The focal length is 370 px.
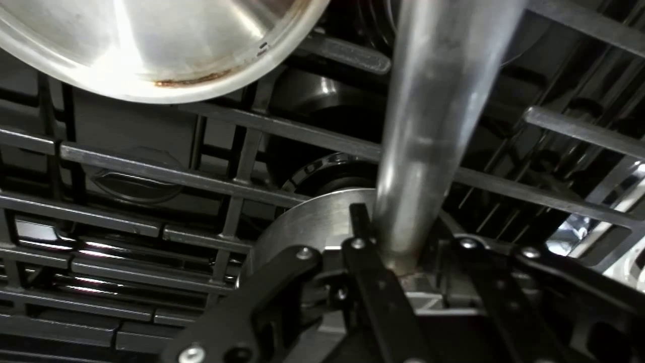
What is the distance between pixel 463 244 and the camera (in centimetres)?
12.5

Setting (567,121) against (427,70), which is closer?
(427,70)

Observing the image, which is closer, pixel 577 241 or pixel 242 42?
pixel 242 42

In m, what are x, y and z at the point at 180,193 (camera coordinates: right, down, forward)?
(-0.102, 0.007, 0.261)

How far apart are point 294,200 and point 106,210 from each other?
129 millimetres

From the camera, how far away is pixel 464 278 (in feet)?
0.345

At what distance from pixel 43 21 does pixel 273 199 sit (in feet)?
0.485

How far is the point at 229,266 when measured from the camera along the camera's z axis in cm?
29.1

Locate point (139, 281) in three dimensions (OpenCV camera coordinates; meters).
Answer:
(-0.143, 0.074, 0.284)

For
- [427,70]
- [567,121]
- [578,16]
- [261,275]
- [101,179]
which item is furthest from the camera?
[101,179]

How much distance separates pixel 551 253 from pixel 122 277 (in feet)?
0.926

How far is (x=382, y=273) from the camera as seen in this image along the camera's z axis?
102 millimetres

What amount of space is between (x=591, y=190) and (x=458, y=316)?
0.858 feet

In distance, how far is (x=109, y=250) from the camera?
0.925ft

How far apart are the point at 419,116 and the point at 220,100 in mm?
142

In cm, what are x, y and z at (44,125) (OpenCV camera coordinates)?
(-17.0, -3.6, 22.4)

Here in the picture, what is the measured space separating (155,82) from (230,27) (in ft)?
0.161

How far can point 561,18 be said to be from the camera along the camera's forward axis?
18.2 centimetres

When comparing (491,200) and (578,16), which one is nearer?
(578,16)

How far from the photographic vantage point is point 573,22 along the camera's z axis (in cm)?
18.3

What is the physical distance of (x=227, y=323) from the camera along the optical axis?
0.293 ft

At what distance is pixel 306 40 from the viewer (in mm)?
183

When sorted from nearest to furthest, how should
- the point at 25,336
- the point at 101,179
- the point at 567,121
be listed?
1. the point at 567,121
2. the point at 101,179
3. the point at 25,336
